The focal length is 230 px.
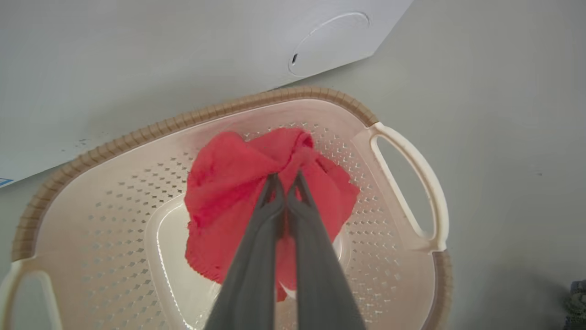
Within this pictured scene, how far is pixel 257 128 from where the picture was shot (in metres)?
0.23

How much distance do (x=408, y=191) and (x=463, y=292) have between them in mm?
171

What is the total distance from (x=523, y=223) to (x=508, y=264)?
0.07 m

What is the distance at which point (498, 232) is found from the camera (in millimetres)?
357

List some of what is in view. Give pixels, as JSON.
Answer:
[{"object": "clothes", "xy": [219, 184]}]

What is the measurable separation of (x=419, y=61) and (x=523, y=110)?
0.22 m

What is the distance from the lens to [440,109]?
39.3cm

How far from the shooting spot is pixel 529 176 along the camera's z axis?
382mm

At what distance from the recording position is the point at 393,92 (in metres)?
0.39

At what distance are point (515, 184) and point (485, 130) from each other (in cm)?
10.5

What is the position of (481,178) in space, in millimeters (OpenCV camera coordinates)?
(323, 32, 373)

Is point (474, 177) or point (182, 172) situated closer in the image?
point (182, 172)

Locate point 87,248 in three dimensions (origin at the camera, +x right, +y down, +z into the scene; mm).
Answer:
(-174, 76, 187)

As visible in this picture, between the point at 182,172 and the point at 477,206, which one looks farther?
the point at 477,206

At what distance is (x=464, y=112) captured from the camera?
397 millimetres

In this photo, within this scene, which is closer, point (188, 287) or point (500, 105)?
point (188, 287)

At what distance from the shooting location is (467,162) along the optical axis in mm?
377

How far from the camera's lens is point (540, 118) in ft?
1.35
